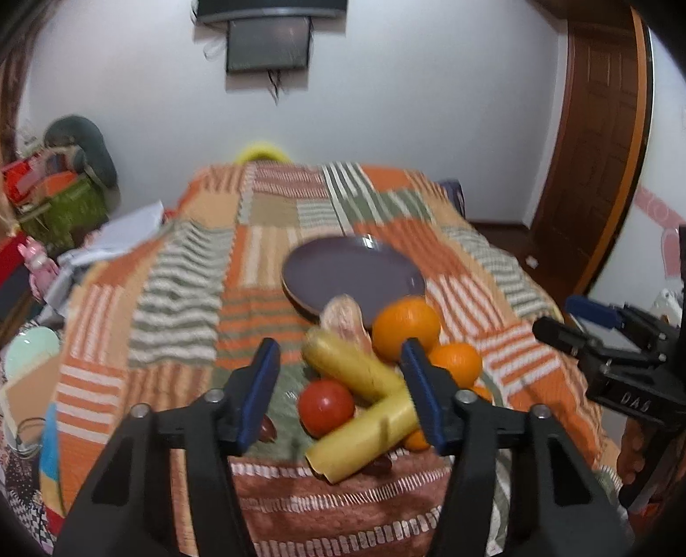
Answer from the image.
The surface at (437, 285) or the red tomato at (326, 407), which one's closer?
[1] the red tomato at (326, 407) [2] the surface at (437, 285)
1
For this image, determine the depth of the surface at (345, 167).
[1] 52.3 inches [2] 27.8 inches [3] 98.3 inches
2
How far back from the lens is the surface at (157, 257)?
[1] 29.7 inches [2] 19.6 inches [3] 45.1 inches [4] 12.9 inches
4
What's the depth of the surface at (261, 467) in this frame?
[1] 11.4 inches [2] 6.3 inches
2
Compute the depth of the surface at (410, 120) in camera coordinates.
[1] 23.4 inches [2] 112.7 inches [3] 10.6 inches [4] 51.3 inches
4
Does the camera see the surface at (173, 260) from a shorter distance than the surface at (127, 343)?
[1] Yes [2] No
2
